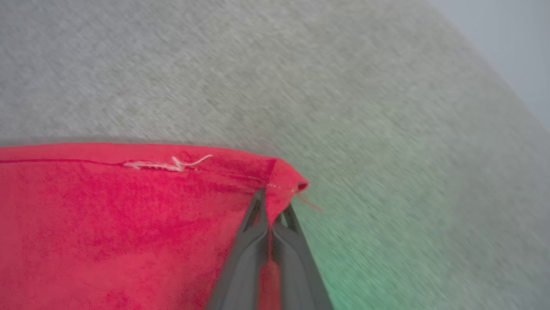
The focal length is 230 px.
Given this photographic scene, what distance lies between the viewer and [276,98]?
121 mm

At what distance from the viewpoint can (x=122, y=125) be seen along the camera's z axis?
10.8 centimetres

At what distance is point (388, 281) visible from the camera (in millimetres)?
120

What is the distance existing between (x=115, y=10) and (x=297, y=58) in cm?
9.8

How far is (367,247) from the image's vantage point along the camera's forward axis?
0.120 meters

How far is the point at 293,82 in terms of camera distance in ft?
0.409

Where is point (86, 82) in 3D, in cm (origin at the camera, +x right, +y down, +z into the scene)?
(-9.2, -3.6, 10.8)

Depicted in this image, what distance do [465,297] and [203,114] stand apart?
174 millimetres

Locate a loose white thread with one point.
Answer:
[168,164]

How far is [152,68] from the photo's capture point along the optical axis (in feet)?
0.370

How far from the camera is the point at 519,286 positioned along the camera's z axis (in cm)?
13.5

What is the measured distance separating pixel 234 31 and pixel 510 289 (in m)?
0.219

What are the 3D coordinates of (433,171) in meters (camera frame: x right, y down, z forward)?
(0.090, 0.009, 0.133)

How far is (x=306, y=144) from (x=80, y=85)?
0.382ft

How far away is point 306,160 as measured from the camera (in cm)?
12.0
